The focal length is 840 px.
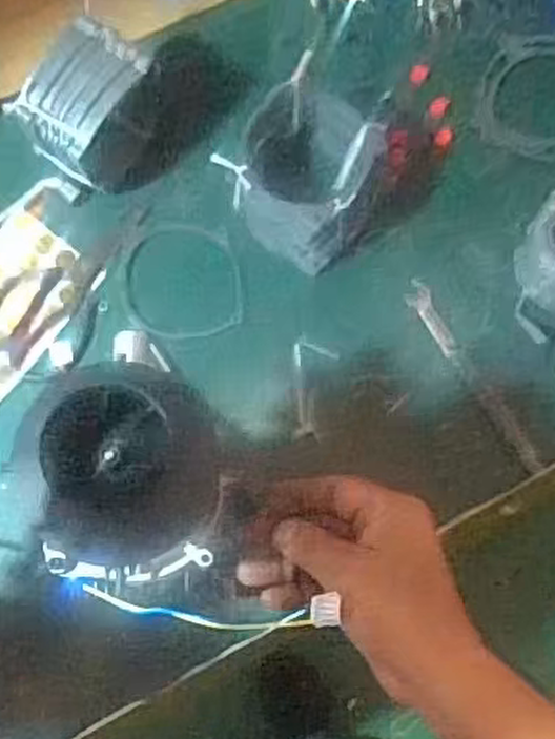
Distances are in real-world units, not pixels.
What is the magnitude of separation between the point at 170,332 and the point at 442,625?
0.443 metres

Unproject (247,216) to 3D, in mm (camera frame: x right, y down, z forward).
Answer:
(-30, -136, 800)

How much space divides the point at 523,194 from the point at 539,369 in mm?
171

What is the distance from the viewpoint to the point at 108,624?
694 mm

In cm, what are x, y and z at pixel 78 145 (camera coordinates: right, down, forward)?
(-17.0, -18.4, 73.0)

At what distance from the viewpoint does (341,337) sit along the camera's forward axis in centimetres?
78.2

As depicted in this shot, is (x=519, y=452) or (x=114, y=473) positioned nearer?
(x=114, y=473)

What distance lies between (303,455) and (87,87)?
0.361m

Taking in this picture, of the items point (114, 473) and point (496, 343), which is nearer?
point (114, 473)

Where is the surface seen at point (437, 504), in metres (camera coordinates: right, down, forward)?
(0.140, 0.121, 0.744)

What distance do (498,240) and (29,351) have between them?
1.453ft

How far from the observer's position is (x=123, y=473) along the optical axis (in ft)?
1.383

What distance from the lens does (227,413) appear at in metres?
0.755

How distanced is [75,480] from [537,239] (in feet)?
1.623

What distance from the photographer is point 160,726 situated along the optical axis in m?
1.318

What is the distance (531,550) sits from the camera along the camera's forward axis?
4.889 ft

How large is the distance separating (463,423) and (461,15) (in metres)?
0.392

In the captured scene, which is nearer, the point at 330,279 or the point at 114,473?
the point at 114,473

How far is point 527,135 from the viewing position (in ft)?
2.807

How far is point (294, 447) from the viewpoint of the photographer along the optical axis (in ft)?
2.435

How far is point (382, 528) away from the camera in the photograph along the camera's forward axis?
45.5 centimetres
